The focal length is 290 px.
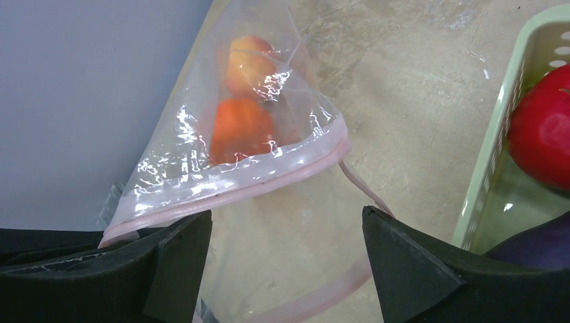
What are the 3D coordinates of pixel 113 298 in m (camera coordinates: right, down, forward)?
(-0.040, 0.030, 0.066)

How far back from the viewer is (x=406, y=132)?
27.3cm

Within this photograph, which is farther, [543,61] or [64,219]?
[64,219]

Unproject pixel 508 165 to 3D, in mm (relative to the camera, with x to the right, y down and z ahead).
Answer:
(168, 0, 223)

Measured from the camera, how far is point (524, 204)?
214mm

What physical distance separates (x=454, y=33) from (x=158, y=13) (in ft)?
1.36

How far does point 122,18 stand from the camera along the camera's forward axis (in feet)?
1.37

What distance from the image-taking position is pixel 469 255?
3.28 inches

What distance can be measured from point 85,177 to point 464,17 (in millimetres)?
572

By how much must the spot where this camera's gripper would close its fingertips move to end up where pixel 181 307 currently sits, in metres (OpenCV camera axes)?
(-0.038, 0.026, -0.042)

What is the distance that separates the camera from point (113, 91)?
1.488 feet

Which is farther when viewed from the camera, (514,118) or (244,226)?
(244,226)

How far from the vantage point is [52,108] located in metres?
0.41

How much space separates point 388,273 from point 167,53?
1.629ft

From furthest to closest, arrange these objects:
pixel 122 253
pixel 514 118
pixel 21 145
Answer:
pixel 21 145 > pixel 514 118 > pixel 122 253

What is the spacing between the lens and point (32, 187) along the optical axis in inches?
17.19

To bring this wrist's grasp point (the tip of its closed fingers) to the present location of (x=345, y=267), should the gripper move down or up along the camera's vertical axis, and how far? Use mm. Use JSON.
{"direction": "down", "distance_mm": 73}

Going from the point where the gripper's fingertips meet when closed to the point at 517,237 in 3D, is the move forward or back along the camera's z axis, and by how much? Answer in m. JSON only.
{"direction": "forward", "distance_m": 0.031}

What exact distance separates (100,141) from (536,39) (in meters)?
0.55

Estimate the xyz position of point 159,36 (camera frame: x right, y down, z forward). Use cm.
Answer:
(-20.9, -20.6, 46.3)

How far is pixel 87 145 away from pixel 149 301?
480 mm

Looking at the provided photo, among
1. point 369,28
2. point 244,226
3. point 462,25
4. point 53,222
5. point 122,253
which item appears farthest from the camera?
point 53,222

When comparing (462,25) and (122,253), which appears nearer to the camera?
(122,253)

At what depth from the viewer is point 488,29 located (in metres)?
0.25

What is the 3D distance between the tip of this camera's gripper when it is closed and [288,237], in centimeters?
18.6

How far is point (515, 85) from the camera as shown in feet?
0.56

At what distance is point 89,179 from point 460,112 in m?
0.55
